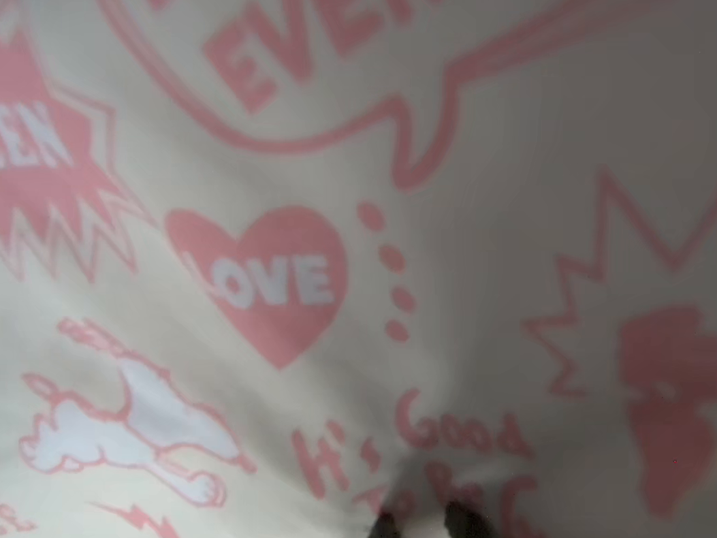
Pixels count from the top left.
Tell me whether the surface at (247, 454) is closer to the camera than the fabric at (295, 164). No
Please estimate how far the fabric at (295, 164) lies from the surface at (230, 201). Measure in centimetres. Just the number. 1.3
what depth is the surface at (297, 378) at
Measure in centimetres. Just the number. 9.2
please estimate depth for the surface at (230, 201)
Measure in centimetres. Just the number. 8.1
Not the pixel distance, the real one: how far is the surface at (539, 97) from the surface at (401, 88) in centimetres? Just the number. 2.0
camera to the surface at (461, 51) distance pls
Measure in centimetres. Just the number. 6.3
